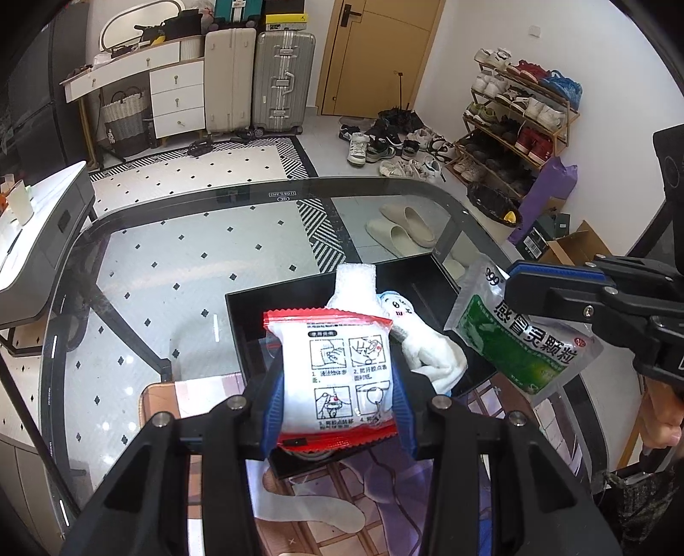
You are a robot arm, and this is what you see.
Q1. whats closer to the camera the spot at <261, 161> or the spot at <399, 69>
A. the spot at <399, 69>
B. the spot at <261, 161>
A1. B

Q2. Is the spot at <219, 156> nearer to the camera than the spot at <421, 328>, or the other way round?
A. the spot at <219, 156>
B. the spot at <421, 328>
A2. B

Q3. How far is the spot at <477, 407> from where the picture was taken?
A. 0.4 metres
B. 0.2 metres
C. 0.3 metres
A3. B

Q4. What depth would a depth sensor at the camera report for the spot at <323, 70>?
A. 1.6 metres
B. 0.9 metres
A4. A

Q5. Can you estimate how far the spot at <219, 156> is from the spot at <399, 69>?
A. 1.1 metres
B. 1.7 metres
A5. B

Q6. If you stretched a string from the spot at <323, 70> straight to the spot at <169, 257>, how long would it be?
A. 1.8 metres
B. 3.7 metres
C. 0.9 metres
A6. A

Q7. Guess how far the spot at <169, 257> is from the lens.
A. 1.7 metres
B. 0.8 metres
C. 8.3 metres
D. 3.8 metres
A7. B

